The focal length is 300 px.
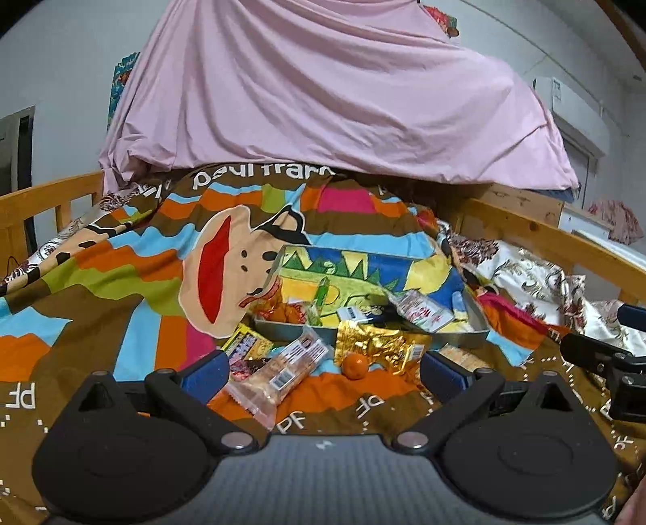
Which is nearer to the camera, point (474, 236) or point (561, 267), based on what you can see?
point (561, 267)

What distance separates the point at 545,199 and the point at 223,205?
782mm

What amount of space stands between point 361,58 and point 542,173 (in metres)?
0.666

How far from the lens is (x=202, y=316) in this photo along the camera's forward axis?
0.406 m

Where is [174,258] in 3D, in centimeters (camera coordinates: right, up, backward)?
(-25.8, 3.9, -46.8)

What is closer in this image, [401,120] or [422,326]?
[422,326]

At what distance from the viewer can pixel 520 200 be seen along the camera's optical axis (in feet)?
2.192

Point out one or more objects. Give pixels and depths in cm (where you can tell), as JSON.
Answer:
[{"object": "green stick pack", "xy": [320, 292], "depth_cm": 50.2}, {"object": "clear-wrapped bar", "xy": [279, 371]}, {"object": "gold foil pack", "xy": [379, 347], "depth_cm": 37.8}, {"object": "white-and-red packet", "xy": [424, 311], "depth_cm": 43.9}, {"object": "yellow pack", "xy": [246, 347], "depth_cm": 35.8}, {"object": "metal tray", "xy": [282, 329], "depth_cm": 40.2}]

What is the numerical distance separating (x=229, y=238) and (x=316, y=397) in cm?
35.9

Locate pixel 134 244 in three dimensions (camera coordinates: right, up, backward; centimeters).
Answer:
(-33.4, 6.3, -44.7)

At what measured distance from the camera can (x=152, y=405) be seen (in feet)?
0.262

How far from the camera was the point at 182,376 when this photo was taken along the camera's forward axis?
95 millimetres

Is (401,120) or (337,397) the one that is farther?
(401,120)

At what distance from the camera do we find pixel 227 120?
771 mm

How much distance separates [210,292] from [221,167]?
0.424 meters

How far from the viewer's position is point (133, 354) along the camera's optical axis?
0.922 ft

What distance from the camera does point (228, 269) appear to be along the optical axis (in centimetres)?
49.2

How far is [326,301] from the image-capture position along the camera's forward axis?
0.506m
